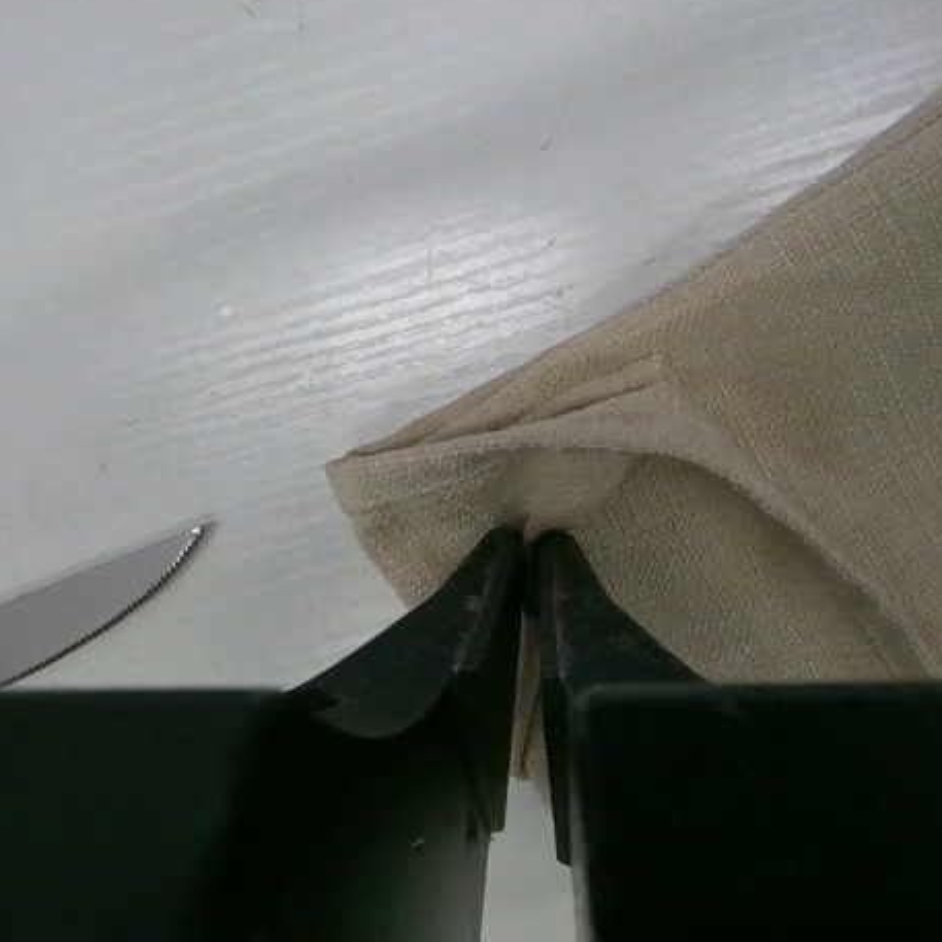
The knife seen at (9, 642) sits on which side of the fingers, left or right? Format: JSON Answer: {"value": "left"}
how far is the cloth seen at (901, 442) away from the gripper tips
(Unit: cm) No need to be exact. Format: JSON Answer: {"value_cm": 7}
